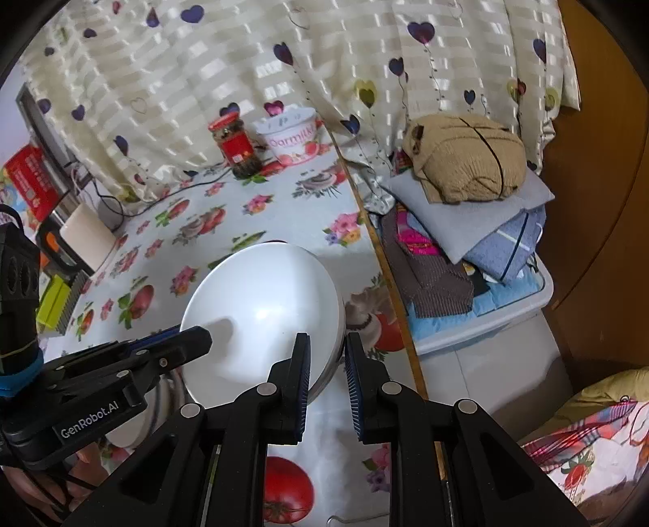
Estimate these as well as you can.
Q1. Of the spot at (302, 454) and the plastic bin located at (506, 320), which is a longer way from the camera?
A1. the plastic bin located at (506, 320)

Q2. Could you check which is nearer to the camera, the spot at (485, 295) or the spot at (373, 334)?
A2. the spot at (373, 334)

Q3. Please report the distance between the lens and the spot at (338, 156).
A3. 40.0cm

